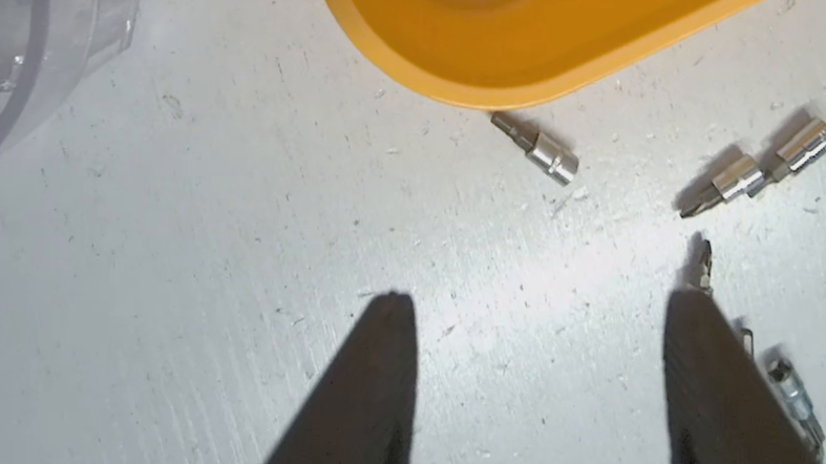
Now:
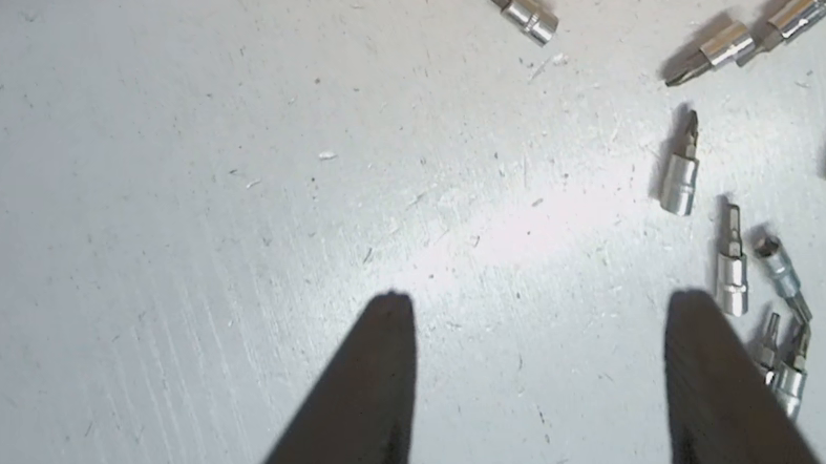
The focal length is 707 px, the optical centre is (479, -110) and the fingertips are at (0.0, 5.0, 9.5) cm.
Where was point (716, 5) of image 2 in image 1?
[726, 138]
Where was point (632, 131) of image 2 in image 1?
[649, 260]
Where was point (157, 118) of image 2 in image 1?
[210, 261]
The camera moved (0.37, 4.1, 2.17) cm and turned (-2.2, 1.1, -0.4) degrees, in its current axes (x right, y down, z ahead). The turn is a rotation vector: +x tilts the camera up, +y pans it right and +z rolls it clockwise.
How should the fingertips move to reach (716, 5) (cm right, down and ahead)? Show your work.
In image 1: (726, 138)
Lens distortion: small, but non-square pixels can throw off triangulation
Depth ~ 25.5 cm
Right of the camera ~ 8.5 cm
Down from the camera ~ 3.9 cm
From the fingertips = (right, down, depth) - fingertips = (8.5, 3.9, 25.5) - (0.0, 5.0, 9.5) = (8.5, -1.1, 16.0) cm
Between the fingers? no
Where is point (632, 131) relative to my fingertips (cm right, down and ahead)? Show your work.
In image 1: (649, 260)
Lens distortion: small, but non-square pixels can throw off triangulation
Depth ~ 24.8 cm
Right of the camera ~ 5.3 cm
Down from the camera ~ 7.9 cm
From the fingertips = (right, down, depth) - fingertips = (5.3, 7.9, 24.8) - (0.0, 5.0, 9.5) = (5.3, 2.9, 15.3) cm
Between the fingers? no
